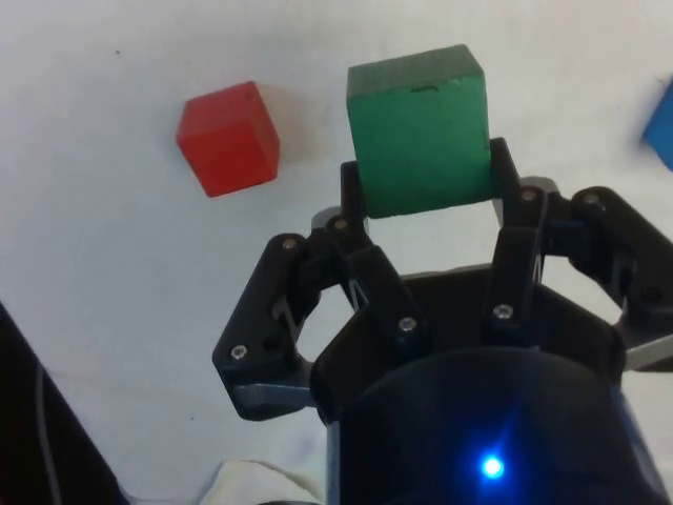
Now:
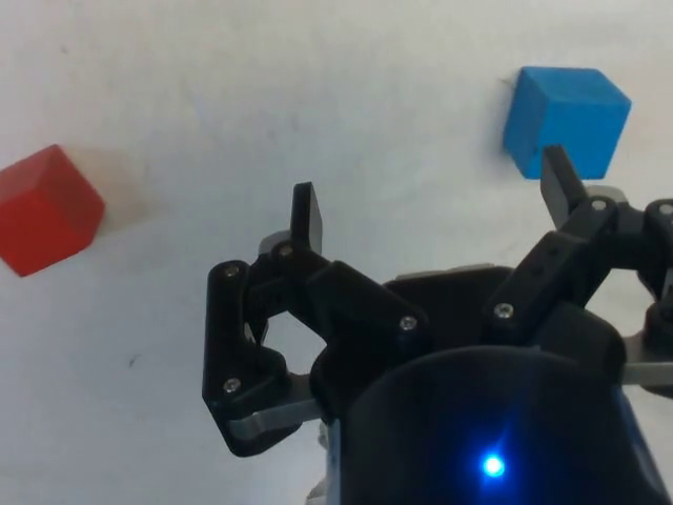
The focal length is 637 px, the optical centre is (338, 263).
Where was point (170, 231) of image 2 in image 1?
[325, 174]
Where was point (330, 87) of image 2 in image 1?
[508, 64]
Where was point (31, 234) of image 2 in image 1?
[230, 159]
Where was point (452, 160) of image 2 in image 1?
[593, 145]
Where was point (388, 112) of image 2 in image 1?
[551, 93]
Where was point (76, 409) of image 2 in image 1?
[190, 323]
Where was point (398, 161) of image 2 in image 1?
[545, 139]
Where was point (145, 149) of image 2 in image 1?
[328, 97]
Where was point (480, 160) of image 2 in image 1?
[617, 148]
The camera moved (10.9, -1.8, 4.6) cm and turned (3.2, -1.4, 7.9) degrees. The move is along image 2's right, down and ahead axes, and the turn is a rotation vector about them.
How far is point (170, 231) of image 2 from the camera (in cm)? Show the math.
Match in image 1: (325, 174)
Lens distortion: small
With the camera's turn undone = (325, 174) rotated by (-3.2, 1.4, -7.9) degrees = (331, 211)
Disparity in x = 331 − 170 = 161 px
Pixels from centre = 331 − 338 = -7 px
Depth = (focal length × move right − pixels from centre × move ahead) ÷ disparity = (637 × 10.9 − (-7) × 4.6) ÷ 161 = (6943.3 − (-32.2)) ÷ 161 = 6975.5 ÷ 161 = 43.3 cm
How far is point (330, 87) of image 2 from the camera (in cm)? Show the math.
Match in image 1: (508, 64)
Lens distortion: small
With the camera's turn undone = (508, 64) rotated by (-3.2, 1.4, -7.9) degrees = (495, 79)
Disparity in x = 495 − 330 = 165 px
Pixels from centre = 495 − 338 = 157 px
Depth = (focal length × move right − pixels from centre × move ahead) ÷ disparity = (637 × 10.9 − 157 × 4.6) ÷ 165 = (6943.3 − 722.2) ÷ 165 = 6221.1 ÷ 165 = 37.7 cm
